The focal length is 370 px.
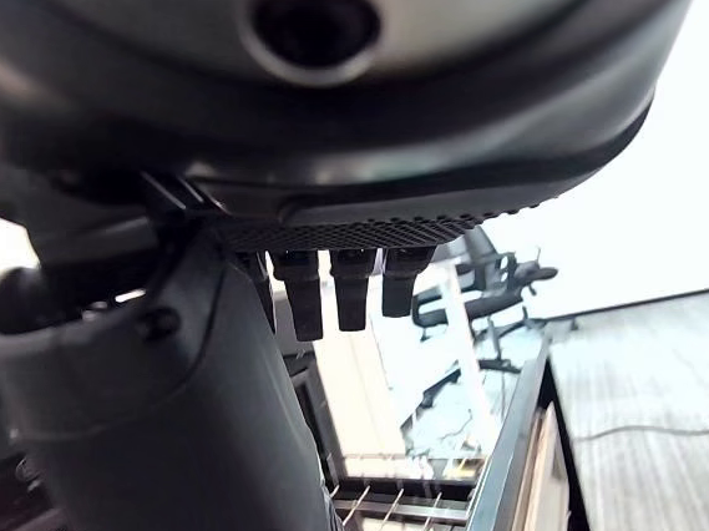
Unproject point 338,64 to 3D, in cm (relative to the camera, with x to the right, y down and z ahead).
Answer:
(-0.2, -2.5, 4.9)

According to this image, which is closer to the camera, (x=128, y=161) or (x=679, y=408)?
(x=128, y=161)

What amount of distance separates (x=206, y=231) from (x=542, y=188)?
5.9cm

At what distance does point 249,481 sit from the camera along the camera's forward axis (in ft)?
0.219

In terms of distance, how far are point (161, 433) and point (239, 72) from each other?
0.054 meters

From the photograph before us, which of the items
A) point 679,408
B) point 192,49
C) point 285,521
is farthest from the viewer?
point 679,408

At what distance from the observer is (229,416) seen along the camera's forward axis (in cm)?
6.4

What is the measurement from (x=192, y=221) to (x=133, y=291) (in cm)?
1.5

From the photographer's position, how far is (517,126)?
5.6cm

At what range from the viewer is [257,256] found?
11.8 centimetres

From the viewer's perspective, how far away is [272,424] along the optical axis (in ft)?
0.240

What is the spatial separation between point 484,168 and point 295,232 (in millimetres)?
40

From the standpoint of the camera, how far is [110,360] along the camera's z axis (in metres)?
0.053

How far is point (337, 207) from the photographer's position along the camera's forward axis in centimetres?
6.4

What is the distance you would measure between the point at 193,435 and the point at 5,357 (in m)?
0.029

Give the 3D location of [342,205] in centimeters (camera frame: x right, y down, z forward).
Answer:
(-0.2, -1.0, 6.3)

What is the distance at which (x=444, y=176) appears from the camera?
0.205ft

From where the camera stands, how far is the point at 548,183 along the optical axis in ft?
0.213

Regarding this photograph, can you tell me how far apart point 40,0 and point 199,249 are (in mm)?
36

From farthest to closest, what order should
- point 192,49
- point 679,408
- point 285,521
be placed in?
point 679,408
point 285,521
point 192,49

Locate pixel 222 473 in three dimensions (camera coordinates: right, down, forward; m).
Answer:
(-0.023, 0.036, 0.063)
